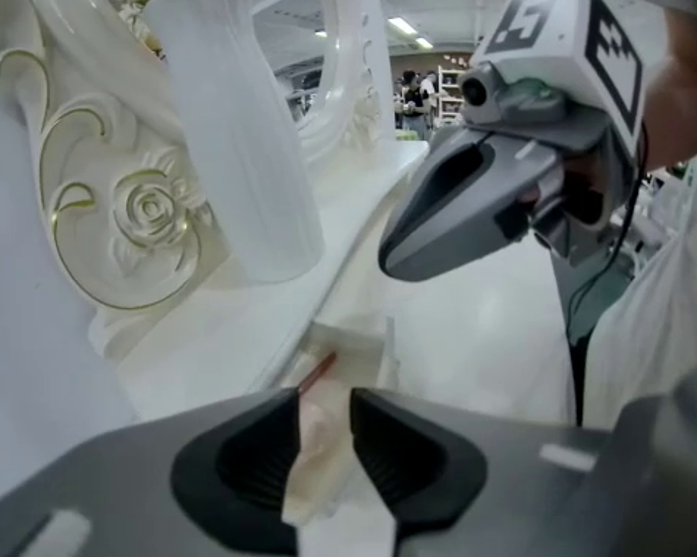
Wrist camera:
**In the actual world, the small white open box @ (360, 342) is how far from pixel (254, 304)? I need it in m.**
approx. 0.099 meters

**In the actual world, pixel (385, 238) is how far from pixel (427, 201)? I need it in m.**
approx. 0.038 meters

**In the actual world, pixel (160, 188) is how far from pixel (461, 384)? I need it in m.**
approx. 0.334 meters

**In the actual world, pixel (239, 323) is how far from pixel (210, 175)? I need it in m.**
approx. 0.121 meters

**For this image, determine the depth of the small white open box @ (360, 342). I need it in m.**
approx. 0.188 meters

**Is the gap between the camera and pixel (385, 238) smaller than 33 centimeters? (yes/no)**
yes

